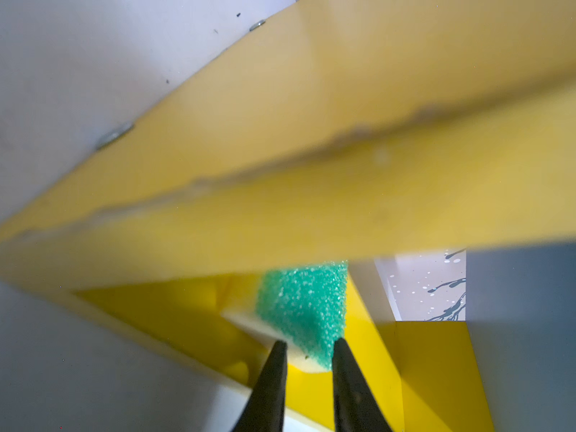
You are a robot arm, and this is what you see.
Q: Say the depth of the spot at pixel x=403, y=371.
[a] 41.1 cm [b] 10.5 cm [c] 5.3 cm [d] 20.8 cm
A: a
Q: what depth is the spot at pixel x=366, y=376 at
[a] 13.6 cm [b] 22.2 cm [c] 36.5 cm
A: b
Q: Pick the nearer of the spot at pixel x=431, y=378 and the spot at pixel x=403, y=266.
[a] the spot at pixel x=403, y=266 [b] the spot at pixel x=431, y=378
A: b
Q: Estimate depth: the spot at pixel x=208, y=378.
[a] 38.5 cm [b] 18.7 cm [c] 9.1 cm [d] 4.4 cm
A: c
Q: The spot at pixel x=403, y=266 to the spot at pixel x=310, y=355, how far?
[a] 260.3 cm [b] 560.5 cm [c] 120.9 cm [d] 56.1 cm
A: d
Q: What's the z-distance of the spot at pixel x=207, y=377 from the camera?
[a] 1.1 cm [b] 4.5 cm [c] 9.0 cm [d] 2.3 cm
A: c
